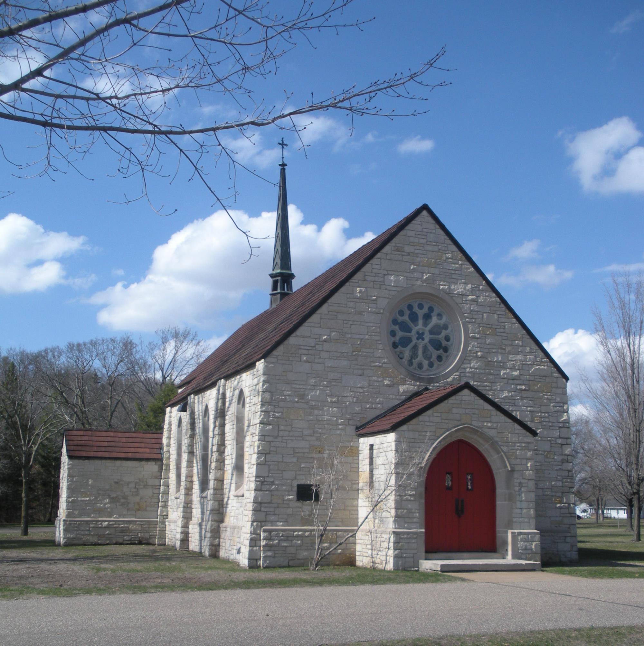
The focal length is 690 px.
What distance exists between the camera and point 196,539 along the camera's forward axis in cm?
1905

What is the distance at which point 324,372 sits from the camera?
52.2 feet

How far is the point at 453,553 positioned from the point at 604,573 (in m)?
2.98

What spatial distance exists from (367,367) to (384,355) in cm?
55

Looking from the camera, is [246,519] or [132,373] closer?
[246,519]

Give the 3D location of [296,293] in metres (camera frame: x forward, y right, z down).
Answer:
(23.72, -0.87, -1.03)

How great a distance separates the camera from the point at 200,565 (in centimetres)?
1498

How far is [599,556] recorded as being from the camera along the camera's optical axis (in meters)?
18.4

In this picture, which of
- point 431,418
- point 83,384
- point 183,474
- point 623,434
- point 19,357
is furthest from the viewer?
point 19,357

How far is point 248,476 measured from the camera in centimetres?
1534

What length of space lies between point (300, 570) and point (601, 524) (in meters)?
50.9

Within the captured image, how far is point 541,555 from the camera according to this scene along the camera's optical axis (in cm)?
1677

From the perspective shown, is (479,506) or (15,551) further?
(15,551)

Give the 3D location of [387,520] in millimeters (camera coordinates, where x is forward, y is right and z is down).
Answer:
(14086, 1338, 4062)

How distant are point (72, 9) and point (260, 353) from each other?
34.3ft

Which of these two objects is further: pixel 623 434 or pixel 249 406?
pixel 623 434

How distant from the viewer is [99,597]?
31.6ft

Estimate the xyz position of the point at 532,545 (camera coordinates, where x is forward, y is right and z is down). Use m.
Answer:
(14.63, 4.49, 4.75)

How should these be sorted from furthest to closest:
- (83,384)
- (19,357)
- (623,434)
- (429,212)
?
(19,357)
(83,384)
(623,434)
(429,212)

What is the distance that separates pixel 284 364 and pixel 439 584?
600 centimetres

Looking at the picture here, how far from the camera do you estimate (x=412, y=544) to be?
13.7 meters

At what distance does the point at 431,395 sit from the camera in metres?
15.5

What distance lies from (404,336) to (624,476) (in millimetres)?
17283
